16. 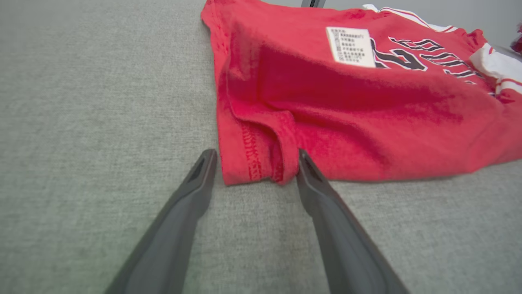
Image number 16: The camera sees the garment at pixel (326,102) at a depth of 11.6 centimeters.
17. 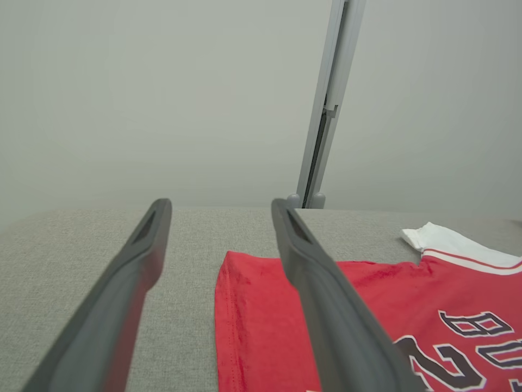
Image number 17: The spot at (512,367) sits 24.7 centimeters from the camera.
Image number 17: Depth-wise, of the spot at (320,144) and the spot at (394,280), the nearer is the spot at (394,280).
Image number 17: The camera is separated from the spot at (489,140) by 85.8 centimeters.
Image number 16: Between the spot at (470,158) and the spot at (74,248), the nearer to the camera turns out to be the spot at (74,248).
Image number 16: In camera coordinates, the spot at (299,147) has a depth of 11.2 centimeters.
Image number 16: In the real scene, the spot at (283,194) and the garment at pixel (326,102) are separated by 5.9 centimeters, point to point.
